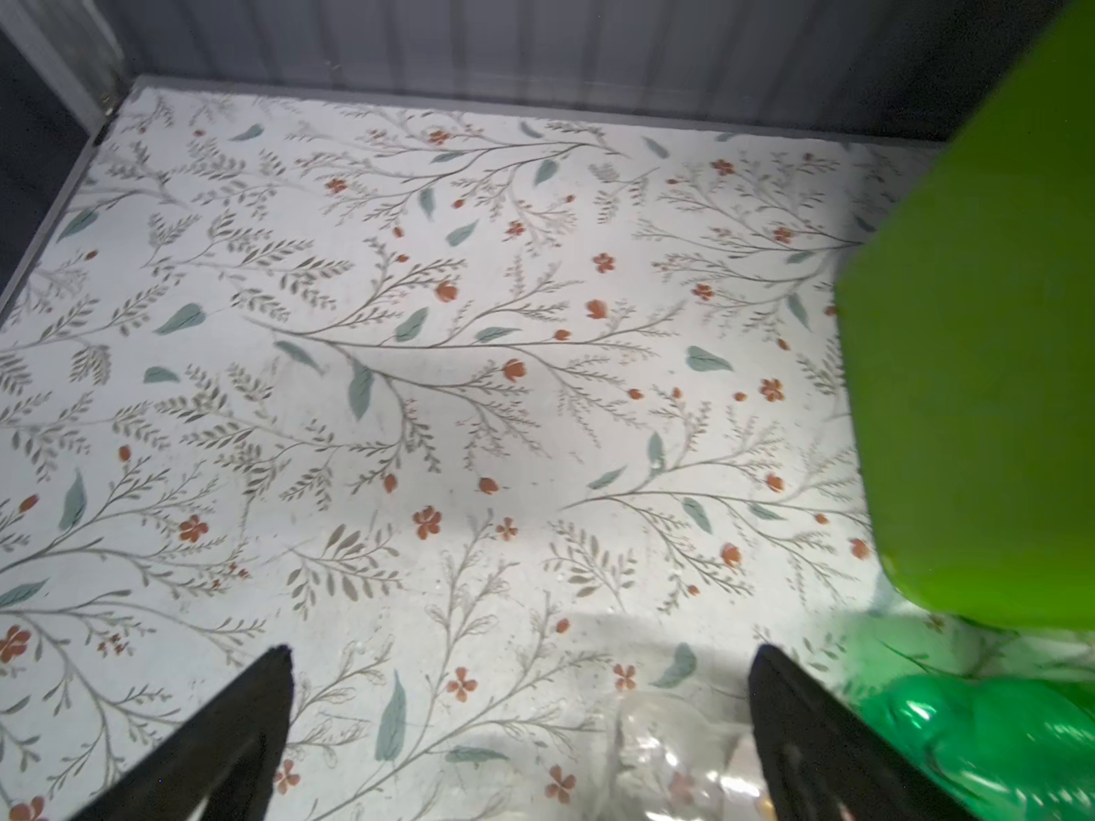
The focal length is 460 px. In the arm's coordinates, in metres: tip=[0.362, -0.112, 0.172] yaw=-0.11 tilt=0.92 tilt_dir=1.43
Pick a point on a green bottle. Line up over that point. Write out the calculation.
Green bottle: pixel (1036, 750)
Where the gripper would land: (500, 664)
Offset right in the image ≈ 0.216 m
Offset up in the image ≈ -0.030 m
Image right, in the arm's axes = (cos(yaw), sin(yaw)) = (cos(-0.11), sin(-0.11)) = (0.994, -0.110)
Image up, in the arm's axes = (-sin(yaw), cos(yaw)) = (0.110, 0.994)
Move = offset right × image right + offset up × image up = 0.216 × (0.994, -0.110) + (-0.030) × (0.110, 0.994) = (0.211, -0.054) m
Goal = tip + move = (0.362, -0.112) + (0.211, -0.054) = (0.573, -0.166) m
Distance to move = √(0.211² + (-0.054)²) = 0.218 m
Lined up before moving (within 0.02 m)? 0.218 ≥ 0.02, so no
